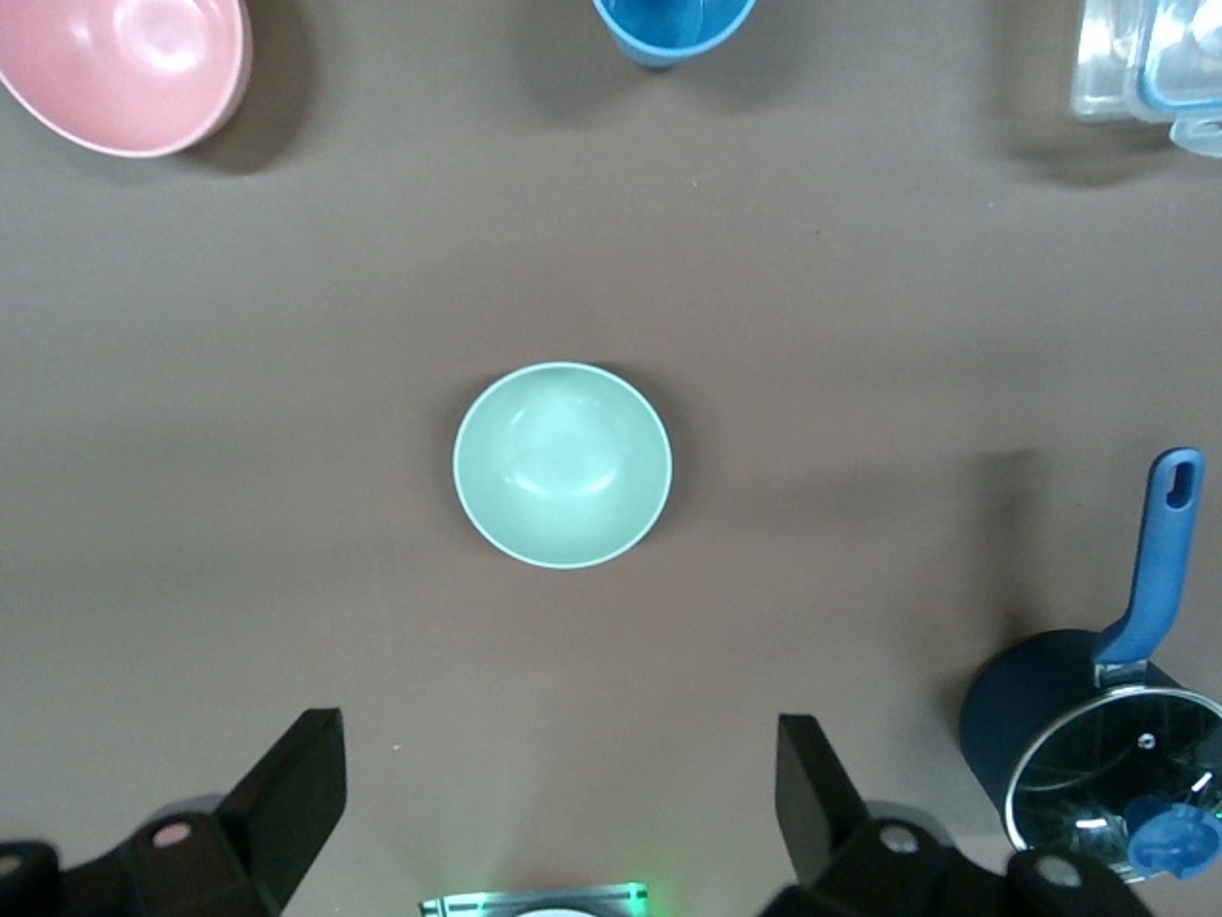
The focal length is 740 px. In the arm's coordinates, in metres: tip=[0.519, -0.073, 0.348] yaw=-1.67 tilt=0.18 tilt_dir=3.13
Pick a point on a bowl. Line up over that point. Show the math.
Bowl: pixel (562, 449)
Spot straight below the gripper: (586, 404)
Error right in the image ≈ -0.017 m
Error up in the image ≈ -0.032 m
Image right, in the arm's axes = (cos(yaw), sin(yaw)) = (cos(-1.67), sin(-1.67)) = (-0.099, -0.995)
Image up, in the arm's axes = (-sin(yaw), cos(yaw)) = (0.995, -0.099)
Move = error right · image right + error up · image up = -0.017 · (-0.099, -0.995) + (-0.032) · (0.995, -0.099) = (-0.030, 0.020) m
New position = tip + move = (0.519, -0.073) + (-0.030, 0.020) = (0.489, -0.053) m
Length of the move = √((-0.030)² + 0.020²) = 0.036 m
Lined up to begin with (within 0.02 m)? 0.036 ≥ 0.02, so no
